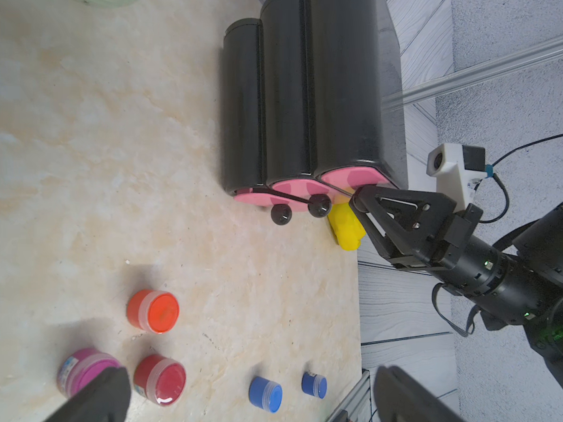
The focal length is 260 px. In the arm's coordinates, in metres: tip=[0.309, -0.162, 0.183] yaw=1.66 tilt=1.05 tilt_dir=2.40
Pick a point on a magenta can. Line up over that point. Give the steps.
Magenta can: at (89, 361)
Spot straight below the gripper: (66, 318)
Gap right in the picture ~ 0.009 m
Gap up in the picture ~ -0.026 m
Picture right, in the arm's axes = (cos(yaw), sin(yaw)) = (cos(1.66), sin(1.66)) = (-0.089, 0.996)
Picture up, in the arm's axes = (-sin(yaw), cos(yaw)) = (-0.996, -0.089)
Move = gap right * picture right + gap up * picture up = 0.009 * (-0.089, 0.996) + (-0.026) * (-0.996, -0.089) = (0.025, 0.011) m
Goal = tip + move = (0.309, -0.162) + (0.025, 0.011) = (0.334, -0.151) m
Length of the move = sqrt(0.025**2 + 0.011**2) = 0.027 m
Lined up before the move (within 0.02 m)? 0.027 >= 0.02, so no
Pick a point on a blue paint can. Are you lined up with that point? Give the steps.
Blue paint can: at (265, 391)
Spot straight below the gripper: (66, 318)
Gap right in the picture ~ 0.228 m
Gap up in the picture ~ -0.113 m
Picture right, in the arm's axes = (cos(yaw), sin(yaw)) = (cos(1.66), sin(1.66)) = (-0.089, 0.996)
Picture up, in the arm's axes = (-sin(yaw), cos(yaw)) = (-0.996, -0.089)
Move = gap right * picture right + gap up * picture up = 0.228 * (-0.089, 0.996) + (-0.113) * (-0.996, -0.089) = (0.092, 0.237) m
Goal = tip + move = (0.309, -0.162) + (0.092, 0.237) = (0.401, 0.075) m
Length of the move = sqrt(0.092**2 + 0.237**2) = 0.254 m
Lined up (within 0.02 m)? 0.254 >= 0.02, so no
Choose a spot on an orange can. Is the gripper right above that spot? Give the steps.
Orange can: at (152, 306)
Spot straight below the gripper: (66, 318)
Gap right in the picture ~ 0.049 m
Gap up in the picture ~ 0.005 m
Picture right, in the arm's axes = (cos(yaw), sin(yaw)) = (cos(1.66), sin(1.66)) = (-0.089, 0.996)
Picture up, in the arm's axes = (-sin(yaw), cos(yaw)) = (-0.996, -0.089)
Move = gap right * picture right + gap up * picture up = 0.049 * (-0.089, 0.996) + 0.005 * (-0.996, -0.089) = (-0.009, 0.048) m
Goal = tip + move = (0.309, -0.162) + (-0.009, 0.048) = (0.300, -0.114) m
Length of the move = sqrt((-0.009)**2 + 0.048**2) = 0.049 m
Lined up (within 0.02 m)? 0.049 >= 0.02, so no
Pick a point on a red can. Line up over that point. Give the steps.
Red can: at (160, 377)
Spot straight below the gripper: (66, 318)
Gap right in the picture ~ 0.062 m
Gap up in the picture ~ -0.049 m
Picture right, in the arm's axes = (cos(yaw), sin(yaw)) = (cos(1.66), sin(1.66)) = (-0.089, 0.996)
Picture up, in the arm's axes = (-sin(yaw), cos(yaw)) = (-0.996, -0.089)
Move = gap right * picture right + gap up * picture up = 0.062 * (-0.089, 0.996) + (-0.049) * (-0.996, -0.089) = (0.043, 0.066) m
Goal = tip + move = (0.309, -0.162) + (0.043, 0.066) = (0.352, -0.096) m
Length of the move = sqrt(0.043**2 + 0.066**2) = 0.079 m
Lined up before the move (within 0.02 m)? 0.079 >= 0.02, so no
